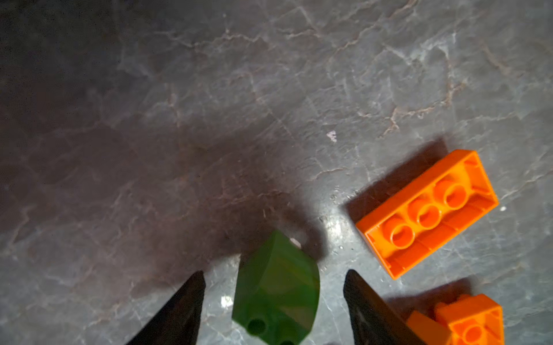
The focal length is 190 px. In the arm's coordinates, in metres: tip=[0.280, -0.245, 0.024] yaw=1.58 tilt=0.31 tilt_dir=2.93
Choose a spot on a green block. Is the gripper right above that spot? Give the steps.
Green block: pixel (276, 295)
Where the gripper would land: (273, 283)
Gap right in the image ~ 0.000 m
Gap up in the image ~ 0.004 m
Image right, in the arm's axes = (cos(yaw), sin(yaw)) = (cos(1.58), sin(1.58)) = (-0.009, 1.000)
Image up, in the arm's axes = (-sin(yaw), cos(yaw)) = (-1.000, -0.009)
Move = gap right * image right + gap up * image up = 0.000 * (-0.009, 1.000) + 0.004 * (-1.000, -0.009) = (-0.004, 0.000) m
New position = tip + move = (0.280, -0.245) + (-0.004, 0.000) = (0.276, -0.245) m
Distance to move = sqrt((-0.004)**2 + 0.000**2) = 0.004 m
Lined up (within 0.02 m)? 0.004 < 0.02, so yes
